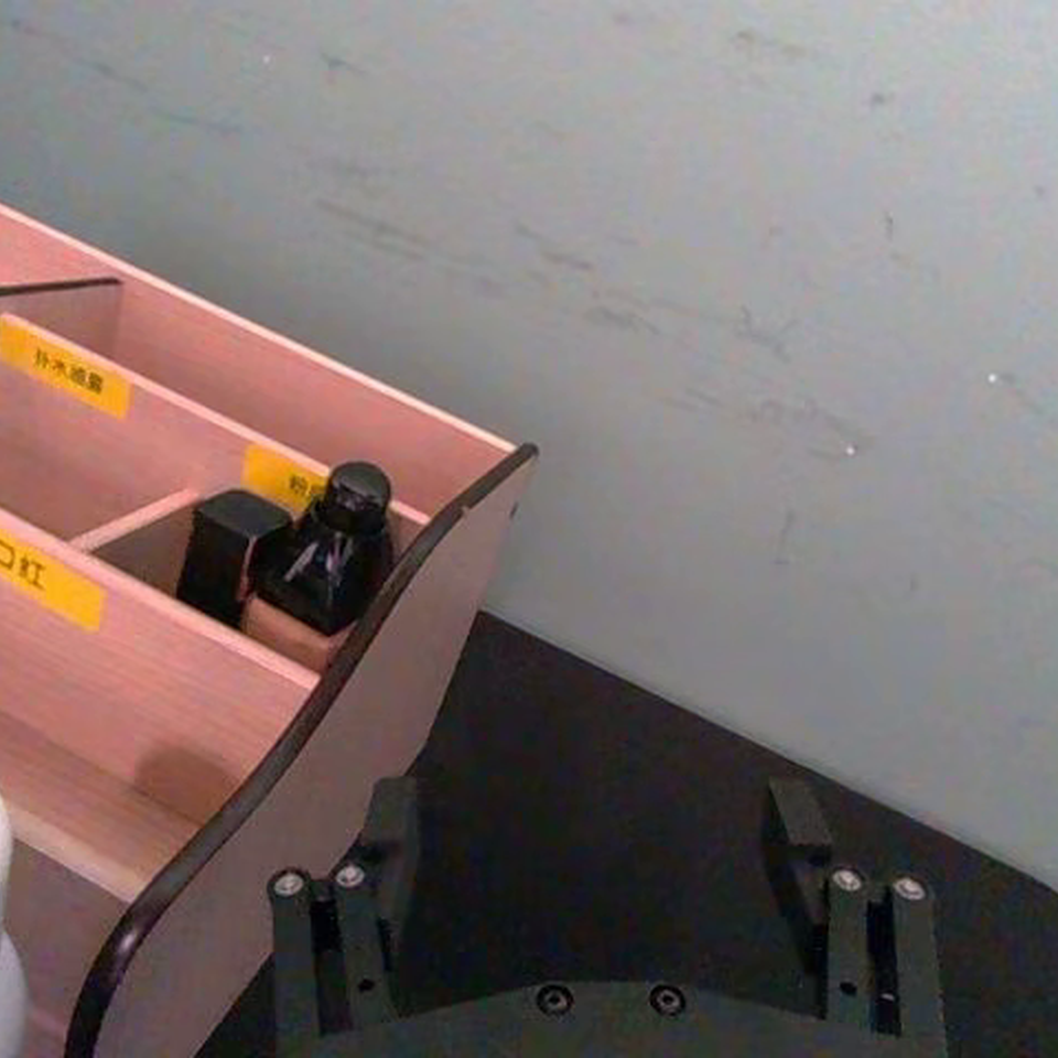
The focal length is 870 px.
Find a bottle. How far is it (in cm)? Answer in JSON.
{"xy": [325, 574], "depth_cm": 21.7}
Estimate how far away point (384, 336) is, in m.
0.428
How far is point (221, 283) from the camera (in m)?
0.442
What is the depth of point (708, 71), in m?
0.350
